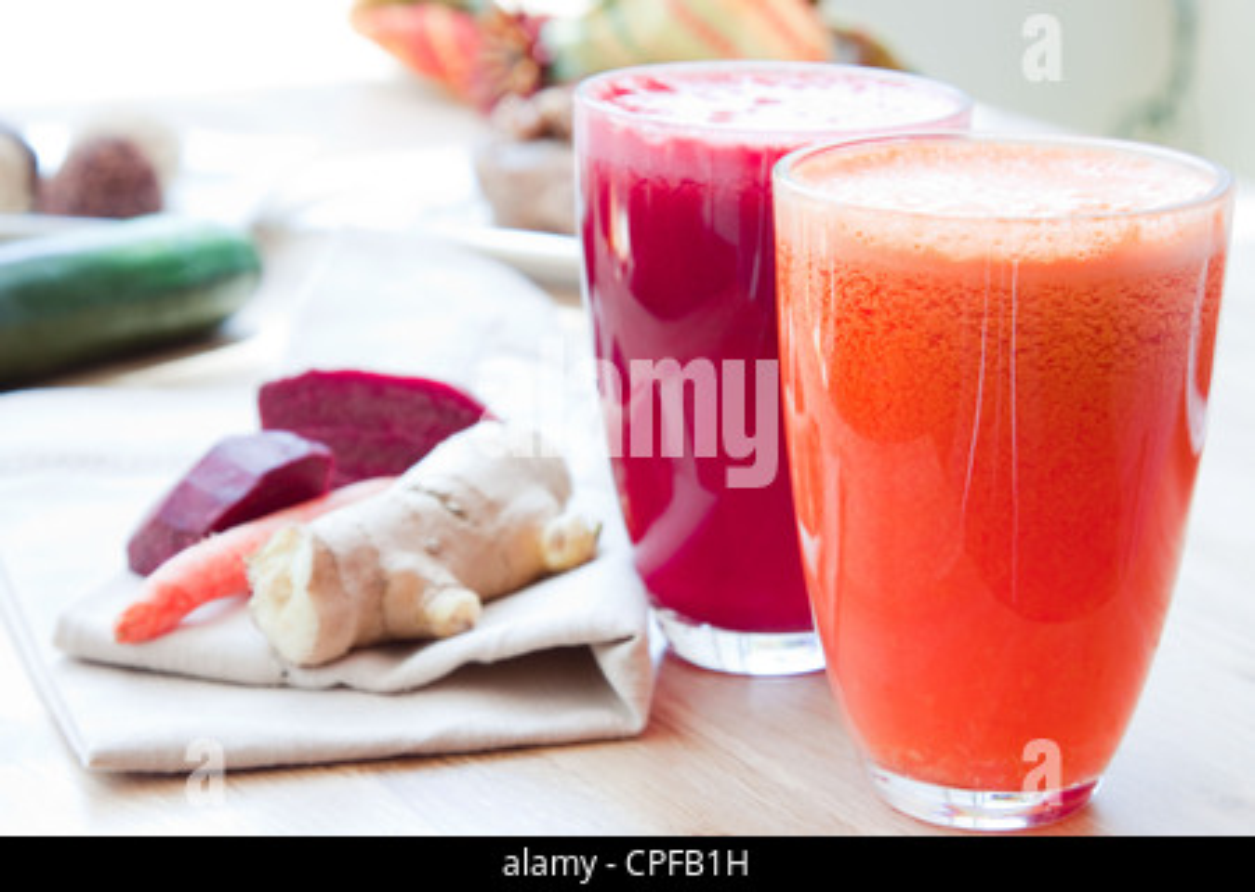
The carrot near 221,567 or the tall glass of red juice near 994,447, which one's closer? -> the tall glass of red juice
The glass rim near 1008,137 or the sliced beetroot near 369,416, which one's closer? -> the glass rim
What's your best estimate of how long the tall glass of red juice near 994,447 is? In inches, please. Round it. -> ~5 in
